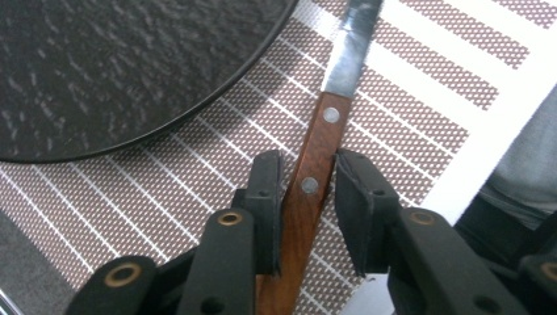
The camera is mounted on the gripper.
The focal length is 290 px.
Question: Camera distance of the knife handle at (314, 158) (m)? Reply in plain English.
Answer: The z-distance from the camera to the knife handle at (314, 158) is 0.094 meters.

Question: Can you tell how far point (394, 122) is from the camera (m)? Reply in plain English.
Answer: Point (394, 122) appears at a camera distance of 0.115 meters.

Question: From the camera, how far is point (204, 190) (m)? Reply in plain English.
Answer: The depth of point (204, 190) is 0.117 meters.

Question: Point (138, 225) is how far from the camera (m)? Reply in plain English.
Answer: The depth of point (138, 225) is 0.117 meters.

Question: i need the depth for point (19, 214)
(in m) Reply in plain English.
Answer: Along the camera's viewing axis, point (19, 214) is 0.125 meters out.

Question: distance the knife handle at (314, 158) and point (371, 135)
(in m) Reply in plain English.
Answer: The vector from the knife handle at (314, 158) to point (371, 135) has a length of 0.034 meters.

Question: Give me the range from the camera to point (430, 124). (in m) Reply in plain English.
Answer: Point (430, 124) is at a depth of 0.113 meters.

